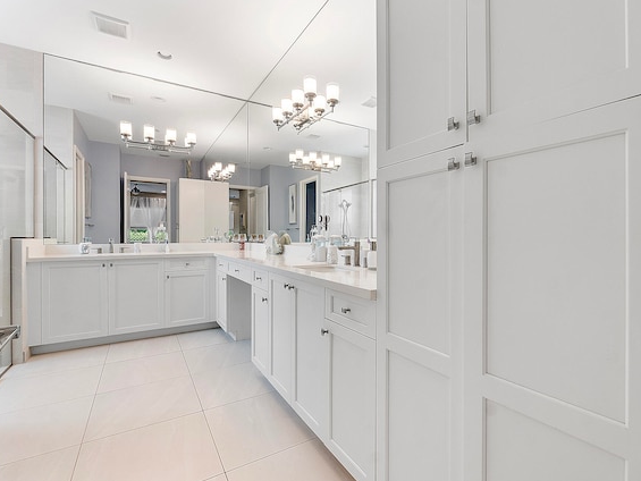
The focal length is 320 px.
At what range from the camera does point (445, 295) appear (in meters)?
0.94

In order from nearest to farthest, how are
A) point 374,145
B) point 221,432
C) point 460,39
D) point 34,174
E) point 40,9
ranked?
point 460,39, point 221,432, point 374,145, point 40,9, point 34,174

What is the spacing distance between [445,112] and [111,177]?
4197 millimetres

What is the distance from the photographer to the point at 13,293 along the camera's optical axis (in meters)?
2.91

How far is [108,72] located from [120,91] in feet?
0.72

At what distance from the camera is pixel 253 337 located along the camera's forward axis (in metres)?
2.46

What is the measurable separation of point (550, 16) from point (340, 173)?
197 cm

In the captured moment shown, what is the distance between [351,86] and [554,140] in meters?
2.10

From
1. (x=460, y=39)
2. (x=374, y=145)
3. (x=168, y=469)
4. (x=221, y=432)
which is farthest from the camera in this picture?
(x=374, y=145)

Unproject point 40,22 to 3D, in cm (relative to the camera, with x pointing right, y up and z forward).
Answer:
(-236, 184, 283)

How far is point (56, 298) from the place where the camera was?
3.17 m

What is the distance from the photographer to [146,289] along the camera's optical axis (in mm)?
3552

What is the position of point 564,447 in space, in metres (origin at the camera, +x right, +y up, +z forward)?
(0.53, -0.45, 0.68)

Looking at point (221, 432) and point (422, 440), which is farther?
point (221, 432)

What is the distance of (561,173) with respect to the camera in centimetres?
69

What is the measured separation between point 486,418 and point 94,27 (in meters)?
3.90

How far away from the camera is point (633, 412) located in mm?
581

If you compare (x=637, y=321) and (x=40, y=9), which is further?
(x=40, y=9)

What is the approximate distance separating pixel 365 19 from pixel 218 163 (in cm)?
271

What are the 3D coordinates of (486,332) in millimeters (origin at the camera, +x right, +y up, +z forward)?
(436, -243, 833)

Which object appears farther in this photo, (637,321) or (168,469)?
(168,469)

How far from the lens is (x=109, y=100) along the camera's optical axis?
3.80 meters

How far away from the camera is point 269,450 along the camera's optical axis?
169cm
